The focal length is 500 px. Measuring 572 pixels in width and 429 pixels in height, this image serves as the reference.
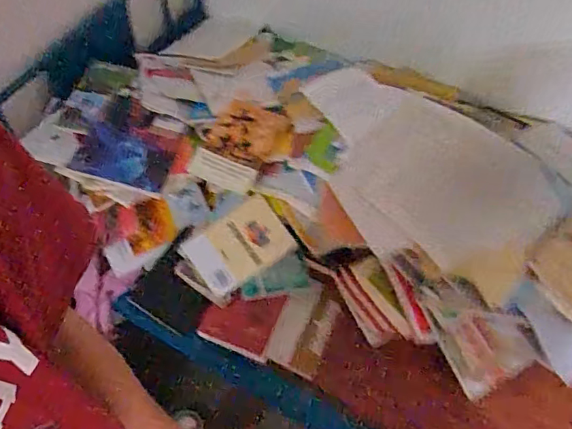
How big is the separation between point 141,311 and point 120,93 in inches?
19.37

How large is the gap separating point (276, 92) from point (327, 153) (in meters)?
0.207

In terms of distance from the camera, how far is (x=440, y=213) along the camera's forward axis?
951mm

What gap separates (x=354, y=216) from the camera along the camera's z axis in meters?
0.998

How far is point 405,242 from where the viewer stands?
972 millimetres

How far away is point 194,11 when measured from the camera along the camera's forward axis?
56.59 inches

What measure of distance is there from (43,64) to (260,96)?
481 millimetres

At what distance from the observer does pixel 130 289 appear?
1.047m

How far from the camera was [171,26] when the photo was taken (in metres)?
1.512

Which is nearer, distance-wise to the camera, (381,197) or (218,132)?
(381,197)

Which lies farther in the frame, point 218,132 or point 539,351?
point 218,132

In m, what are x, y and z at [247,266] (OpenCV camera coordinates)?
(-0.084, 0.111, 1.069)

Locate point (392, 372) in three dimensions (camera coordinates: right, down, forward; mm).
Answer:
(195, 295, 985)

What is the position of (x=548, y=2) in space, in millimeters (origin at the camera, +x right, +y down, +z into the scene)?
(482, -395, 990)

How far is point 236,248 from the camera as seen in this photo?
42.33 inches

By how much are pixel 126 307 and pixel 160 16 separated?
94.3 centimetres

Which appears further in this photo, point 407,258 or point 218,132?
point 218,132

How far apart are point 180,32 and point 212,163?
676mm

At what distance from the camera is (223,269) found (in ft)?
3.498

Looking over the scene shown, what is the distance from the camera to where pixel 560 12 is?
99.8cm

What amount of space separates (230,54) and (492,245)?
88.3cm
